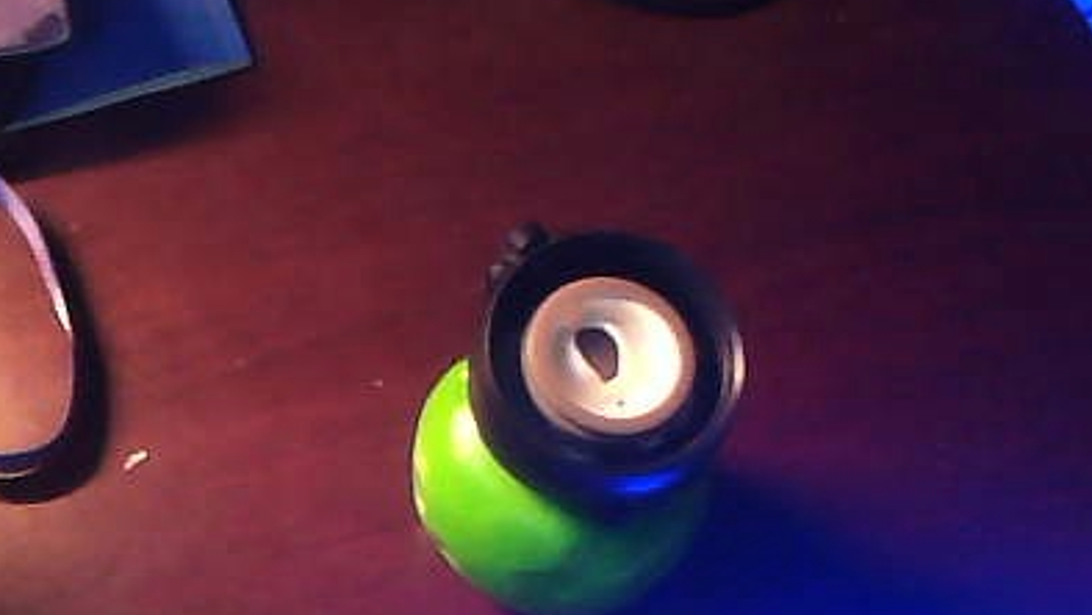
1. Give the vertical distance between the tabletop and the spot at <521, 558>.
It's 6.4cm up.
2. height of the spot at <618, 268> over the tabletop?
Its height is 11.4cm.
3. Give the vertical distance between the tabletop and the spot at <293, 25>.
It's 0.0cm up.
